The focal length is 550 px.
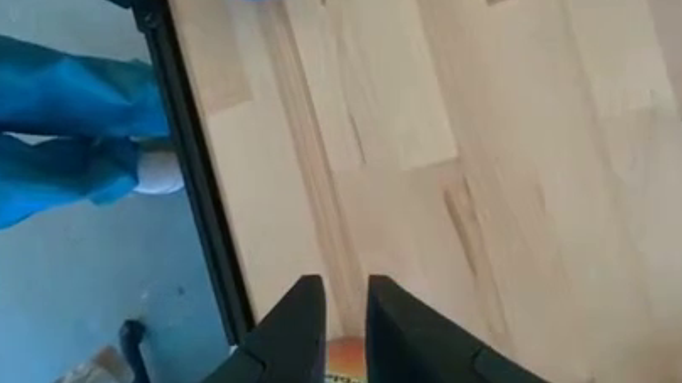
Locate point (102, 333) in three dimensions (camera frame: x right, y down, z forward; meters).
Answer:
(-0.654, 0.388, 1.435)

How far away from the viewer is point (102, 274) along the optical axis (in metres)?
1.426

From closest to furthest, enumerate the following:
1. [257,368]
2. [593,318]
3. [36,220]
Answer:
1. [257,368]
2. [593,318]
3. [36,220]

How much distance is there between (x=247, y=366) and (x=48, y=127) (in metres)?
1.141

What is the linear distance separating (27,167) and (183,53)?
673 millimetres

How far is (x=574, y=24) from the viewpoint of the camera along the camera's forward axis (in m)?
0.385

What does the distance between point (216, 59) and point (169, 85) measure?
0.155 feet

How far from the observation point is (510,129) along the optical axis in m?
0.397

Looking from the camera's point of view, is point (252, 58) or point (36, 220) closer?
point (252, 58)

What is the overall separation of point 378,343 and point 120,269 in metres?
1.455

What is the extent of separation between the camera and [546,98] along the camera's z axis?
39.1cm

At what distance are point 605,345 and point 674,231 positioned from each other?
9.0 cm

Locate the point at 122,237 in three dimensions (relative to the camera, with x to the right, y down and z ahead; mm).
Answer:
(-582, 121, 1406)

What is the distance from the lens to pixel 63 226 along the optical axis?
144.6 cm

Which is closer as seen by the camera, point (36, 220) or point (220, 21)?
point (220, 21)

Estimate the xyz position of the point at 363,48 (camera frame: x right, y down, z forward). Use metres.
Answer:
(0.016, -0.108, 0.416)

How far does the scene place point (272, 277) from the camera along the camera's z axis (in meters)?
0.441

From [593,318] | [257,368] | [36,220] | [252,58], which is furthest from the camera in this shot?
[36,220]

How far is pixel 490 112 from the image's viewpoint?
1.310 feet

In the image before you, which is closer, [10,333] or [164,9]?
[164,9]

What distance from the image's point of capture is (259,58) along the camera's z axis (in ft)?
1.426

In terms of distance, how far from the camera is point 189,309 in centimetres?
137.5

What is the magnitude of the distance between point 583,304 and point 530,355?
0.169 feet
